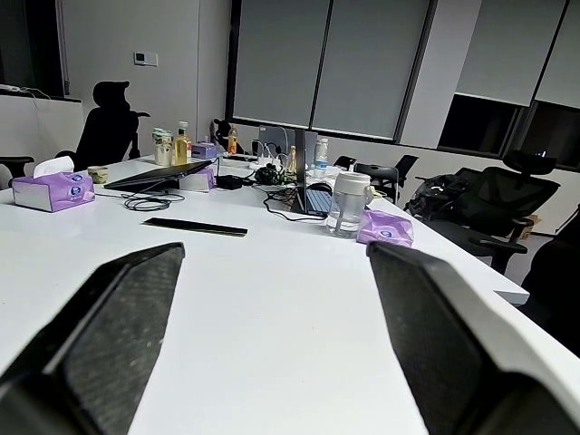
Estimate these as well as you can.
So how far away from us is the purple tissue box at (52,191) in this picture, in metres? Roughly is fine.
Roughly 0.56 metres.
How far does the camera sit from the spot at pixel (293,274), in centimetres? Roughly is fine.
The spot at pixel (293,274) sits about 46 centimetres away.
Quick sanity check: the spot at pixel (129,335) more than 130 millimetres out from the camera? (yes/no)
No.
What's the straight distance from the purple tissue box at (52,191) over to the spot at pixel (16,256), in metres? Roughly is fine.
That's roughly 0.21 metres.
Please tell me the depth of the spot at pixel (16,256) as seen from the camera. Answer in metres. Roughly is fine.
Roughly 0.40 metres.
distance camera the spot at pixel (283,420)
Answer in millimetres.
Roughly 230 millimetres.
